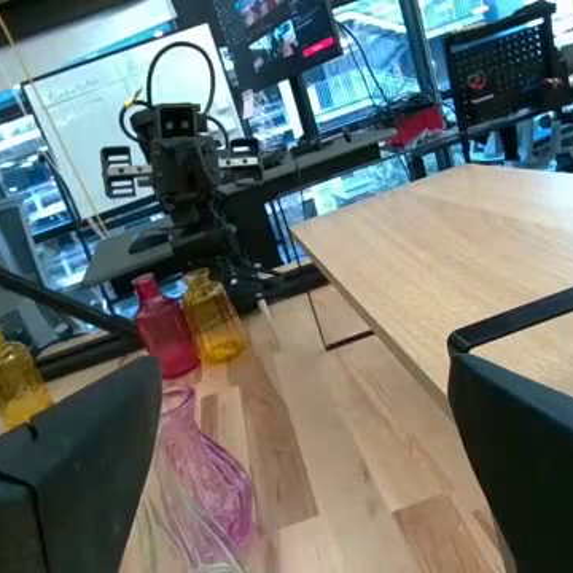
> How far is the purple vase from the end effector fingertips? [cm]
35.4
